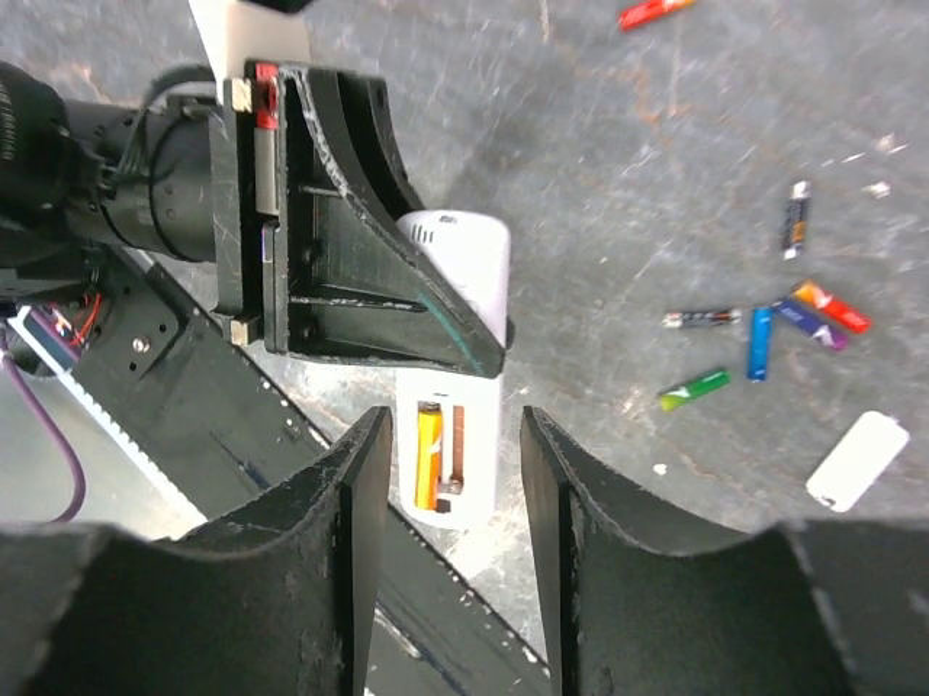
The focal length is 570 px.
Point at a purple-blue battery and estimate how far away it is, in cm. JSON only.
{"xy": [791, 311], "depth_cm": 32.4}
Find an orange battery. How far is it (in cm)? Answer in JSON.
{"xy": [430, 413], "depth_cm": 23.6}
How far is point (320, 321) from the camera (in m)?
0.219
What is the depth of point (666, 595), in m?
0.049
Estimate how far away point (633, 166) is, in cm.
34.1
